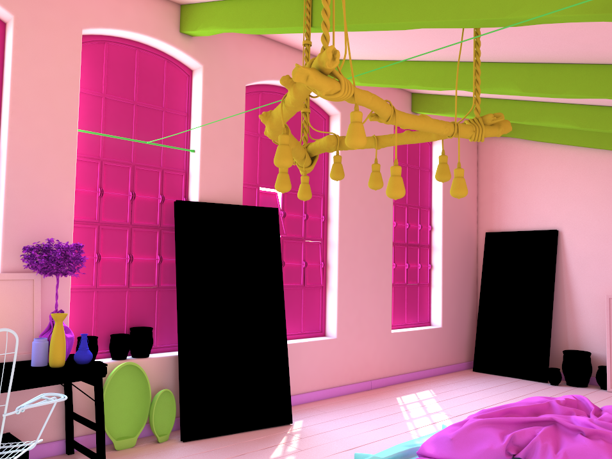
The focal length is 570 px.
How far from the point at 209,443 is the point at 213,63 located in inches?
146

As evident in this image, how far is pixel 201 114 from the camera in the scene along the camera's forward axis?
5.74 metres

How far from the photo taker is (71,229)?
15.7 feet

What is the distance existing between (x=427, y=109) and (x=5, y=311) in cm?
591

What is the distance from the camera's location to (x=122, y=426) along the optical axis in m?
4.94

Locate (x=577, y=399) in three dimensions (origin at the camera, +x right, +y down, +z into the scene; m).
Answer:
(2.45, 1.53, 5.12)

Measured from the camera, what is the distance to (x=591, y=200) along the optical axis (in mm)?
8138

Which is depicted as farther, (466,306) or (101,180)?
(466,306)

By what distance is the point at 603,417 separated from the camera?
452cm

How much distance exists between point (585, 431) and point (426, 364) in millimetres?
4306

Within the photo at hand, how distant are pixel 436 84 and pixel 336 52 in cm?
362

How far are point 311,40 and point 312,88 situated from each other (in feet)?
12.0

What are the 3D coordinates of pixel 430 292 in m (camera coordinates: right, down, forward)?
(1.92, 0.98, 8.76)

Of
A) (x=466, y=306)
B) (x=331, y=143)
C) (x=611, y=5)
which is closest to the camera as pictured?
(x=611, y=5)

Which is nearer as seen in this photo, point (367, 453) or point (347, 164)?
point (367, 453)

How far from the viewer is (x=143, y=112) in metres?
5.53

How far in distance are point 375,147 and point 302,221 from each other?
3.24m

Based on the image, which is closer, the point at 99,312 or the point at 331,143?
the point at 331,143

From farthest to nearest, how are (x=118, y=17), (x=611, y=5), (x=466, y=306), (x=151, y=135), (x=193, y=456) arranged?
1. (x=466, y=306)
2. (x=151, y=135)
3. (x=118, y=17)
4. (x=193, y=456)
5. (x=611, y=5)

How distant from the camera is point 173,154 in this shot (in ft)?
18.9

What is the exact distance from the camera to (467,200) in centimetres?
922

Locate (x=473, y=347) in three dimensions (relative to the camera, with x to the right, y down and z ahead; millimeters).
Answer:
(2710, 1920, 9191)

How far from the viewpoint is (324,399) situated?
22.1 feet
